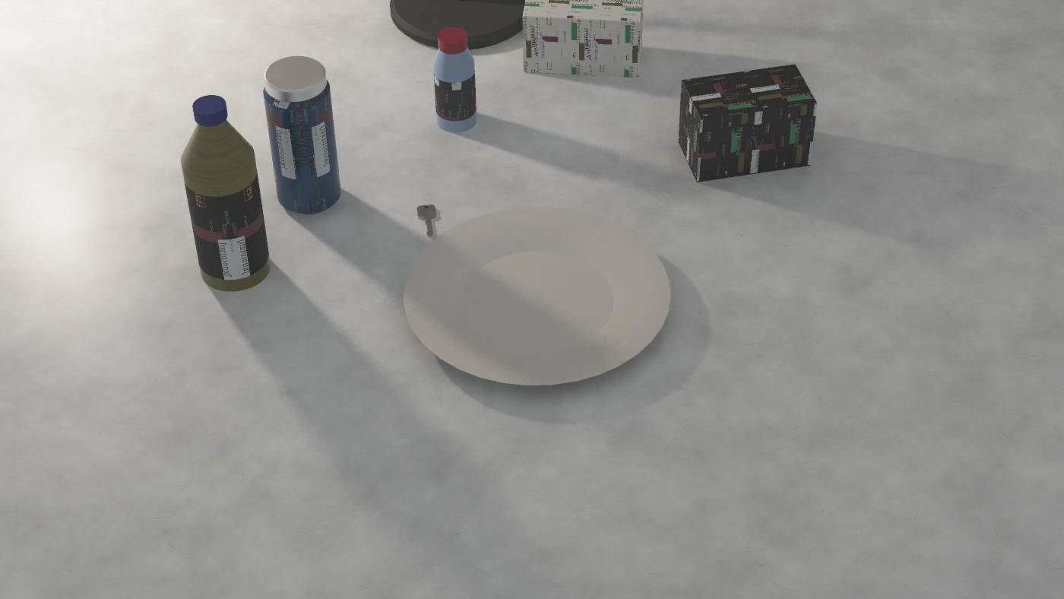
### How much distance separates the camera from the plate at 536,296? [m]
around 1.73 m

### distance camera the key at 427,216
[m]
around 1.82 m

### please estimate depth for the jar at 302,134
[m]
around 1.76 m

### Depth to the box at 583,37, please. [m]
around 1.97 m

